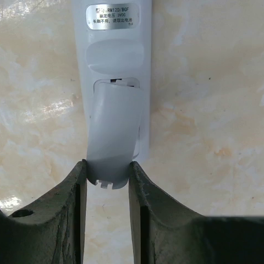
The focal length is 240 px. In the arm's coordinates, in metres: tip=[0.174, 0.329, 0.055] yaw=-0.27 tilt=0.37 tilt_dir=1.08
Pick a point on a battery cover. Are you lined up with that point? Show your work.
Battery cover: at (113, 138)
Going straight down, the gripper lands at: (109, 166)
Error right in the picture ≈ 0.002 m
Error up in the picture ≈ 0.024 m
Picture right, in the arm's axes = (cos(yaw), sin(yaw)) = (cos(-0.27), sin(-0.27)) = (0.964, -0.267)
Picture up, in the arm's axes = (-sin(yaw), cos(yaw)) = (0.267, 0.964)
Move = error right × picture right + error up × picture up = 0.002 × (0.964, -0.267) + 0.024 × (0.267, 0.964) = (0.008, 0.023) m
Goal = tip + move = (0.174, 0.329) + (0.008, 0.023) = (0.182, 0.352) m
Distance to move = √(0.008² + 0.023²) = 0.024 m
Lined up (within 0.02 m)? 0.024 ≥ 0.02, so no
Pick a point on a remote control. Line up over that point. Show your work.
Remote control: at (117, 55)
Going straight down, the gripper lands at: (109, 166)
Error right in the picture ≈ 0.006 m
Error up in the picture ≈ 0.064 m
Picture right, in the arm's axes = (cos(yaw), sin(yaw)) = (cos(-0.27), sin(-0.27)) = (0.964, -0.267)
Picture up, in the arm's axes = (-sin(yaw), cos(yaw)) = (0.267, 0.964)
Move = error right × picture right + error up × picture up = 0.006 × (0.964, -0.267) + 0.064 × (0.267, 0.964) = (0.023, 0.060) m
Goal = tip + move = (0.174, 0.329) + (0.023, 0.060) = (0.197, 0.389) m
Distance to move = √(0.023² + 0.060²) = 0.064 m
Lined up before moving (within 0.02 m)? 0.064 ≥ 0.02, so no
